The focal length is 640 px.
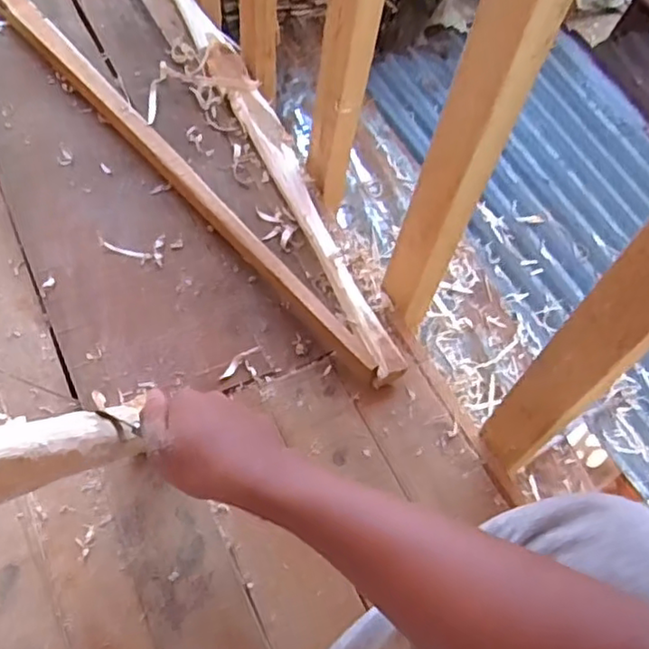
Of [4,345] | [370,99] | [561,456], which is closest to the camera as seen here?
[4,345]

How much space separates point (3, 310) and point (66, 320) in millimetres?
70

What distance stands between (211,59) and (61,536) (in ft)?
2.127

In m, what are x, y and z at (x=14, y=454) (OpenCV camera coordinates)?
(-0.160, 0.067, 0.317)

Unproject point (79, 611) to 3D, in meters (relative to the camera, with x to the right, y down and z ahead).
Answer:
(-0.207, 0.243, 0.515)

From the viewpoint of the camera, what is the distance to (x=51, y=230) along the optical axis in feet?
2.373

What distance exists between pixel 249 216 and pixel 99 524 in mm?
395

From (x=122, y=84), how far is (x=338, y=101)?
337 mm

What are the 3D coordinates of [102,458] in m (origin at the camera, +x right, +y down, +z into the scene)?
(-0.158, 0.095, 0.439)

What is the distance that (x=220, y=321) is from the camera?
686 mm

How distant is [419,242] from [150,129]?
374mm

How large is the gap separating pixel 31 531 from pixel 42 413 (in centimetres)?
11.6

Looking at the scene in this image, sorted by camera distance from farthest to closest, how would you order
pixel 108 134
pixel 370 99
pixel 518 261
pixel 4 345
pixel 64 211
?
pixel 370 99 → pixel 518 261 → pixel 108 134 → pixel 64 211 → pixel 4 345

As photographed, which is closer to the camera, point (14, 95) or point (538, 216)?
point (14, 95)

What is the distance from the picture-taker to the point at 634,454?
1.293m

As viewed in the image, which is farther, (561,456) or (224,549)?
(561,456)

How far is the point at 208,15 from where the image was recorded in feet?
3.193

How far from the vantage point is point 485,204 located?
153.6 cm

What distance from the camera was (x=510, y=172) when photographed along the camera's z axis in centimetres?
160.1

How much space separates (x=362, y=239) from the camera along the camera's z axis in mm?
1385

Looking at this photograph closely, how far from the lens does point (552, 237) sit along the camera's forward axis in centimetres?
152.7

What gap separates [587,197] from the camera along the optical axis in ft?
5.291

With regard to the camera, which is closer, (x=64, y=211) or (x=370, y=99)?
(x=64, y=211)
